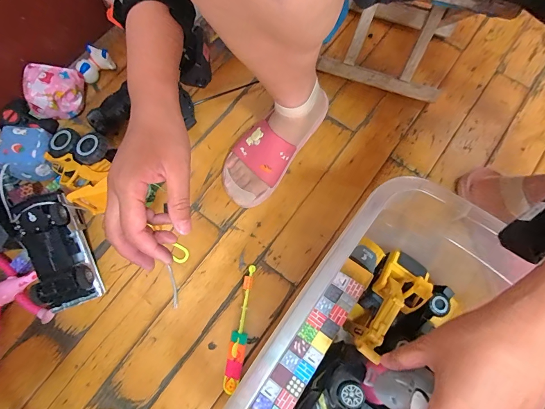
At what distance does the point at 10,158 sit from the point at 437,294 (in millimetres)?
699

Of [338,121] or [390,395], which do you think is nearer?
[390,395]

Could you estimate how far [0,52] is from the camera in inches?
18.86

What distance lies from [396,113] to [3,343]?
803mm

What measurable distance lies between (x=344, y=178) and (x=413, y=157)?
140 millimetres

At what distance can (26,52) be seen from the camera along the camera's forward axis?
0.520 m

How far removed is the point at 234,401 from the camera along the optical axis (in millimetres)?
278

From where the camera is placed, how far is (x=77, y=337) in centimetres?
48.1

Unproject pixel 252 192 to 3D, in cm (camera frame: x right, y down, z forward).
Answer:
(-3.6, -2.0, 53.7)

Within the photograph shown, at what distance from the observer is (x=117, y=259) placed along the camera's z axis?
517 mm

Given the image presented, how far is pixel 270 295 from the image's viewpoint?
0.513 meters

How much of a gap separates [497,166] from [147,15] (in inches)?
24.93

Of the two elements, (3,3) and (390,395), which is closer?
(390,395)

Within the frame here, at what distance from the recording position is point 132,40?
0.281m

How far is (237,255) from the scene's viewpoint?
20.77 inches

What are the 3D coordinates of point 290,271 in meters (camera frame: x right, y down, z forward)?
(0.029, 0.111, 0.526)

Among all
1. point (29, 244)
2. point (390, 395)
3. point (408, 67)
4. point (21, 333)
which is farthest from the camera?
point (408, 67)

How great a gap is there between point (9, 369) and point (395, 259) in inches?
24.45

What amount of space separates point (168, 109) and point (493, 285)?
0.570 meters

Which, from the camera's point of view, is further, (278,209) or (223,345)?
(278,209)

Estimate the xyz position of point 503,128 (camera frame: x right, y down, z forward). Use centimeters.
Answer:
(44.0, -14.5, 63.7)

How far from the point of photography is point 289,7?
0.199 meters

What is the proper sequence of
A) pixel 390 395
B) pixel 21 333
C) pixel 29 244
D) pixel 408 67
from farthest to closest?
pixel 408 67, pixel 21 333, pixel 29 244, pixel 390 395
